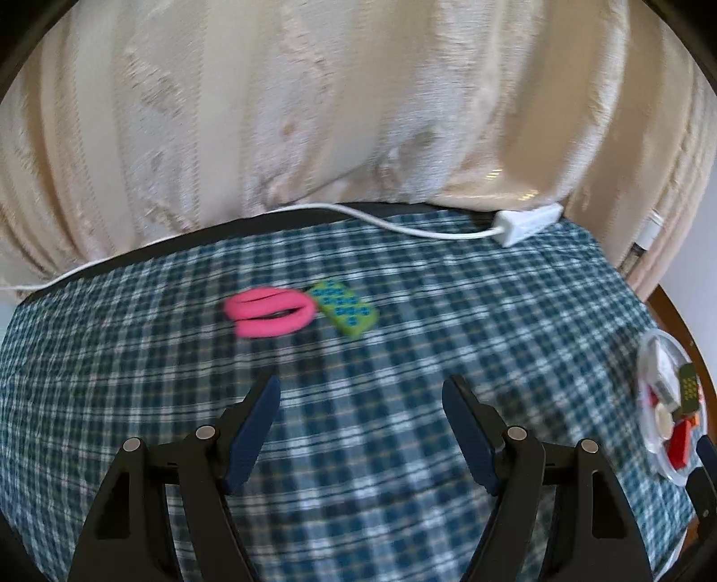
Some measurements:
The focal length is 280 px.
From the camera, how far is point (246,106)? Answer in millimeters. about 227mm
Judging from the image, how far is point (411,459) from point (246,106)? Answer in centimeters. about 36.9cm
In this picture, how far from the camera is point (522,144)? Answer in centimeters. about 30.2cm
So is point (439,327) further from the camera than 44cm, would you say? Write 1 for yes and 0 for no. 0
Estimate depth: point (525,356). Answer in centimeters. about 22.9cm
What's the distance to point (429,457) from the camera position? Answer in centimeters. about 17.3cm
